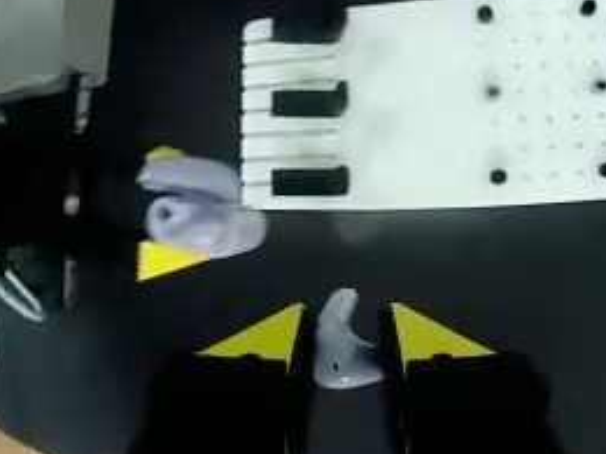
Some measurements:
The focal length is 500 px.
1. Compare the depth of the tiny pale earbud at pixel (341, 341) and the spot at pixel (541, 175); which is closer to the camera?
the tiny pale earbud at pixel (341, 341)
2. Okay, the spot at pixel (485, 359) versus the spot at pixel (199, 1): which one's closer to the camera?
the spot at pixel (485, 359)
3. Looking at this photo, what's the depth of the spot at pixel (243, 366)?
about 87 mm
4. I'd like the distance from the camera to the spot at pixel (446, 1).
about 328 mm
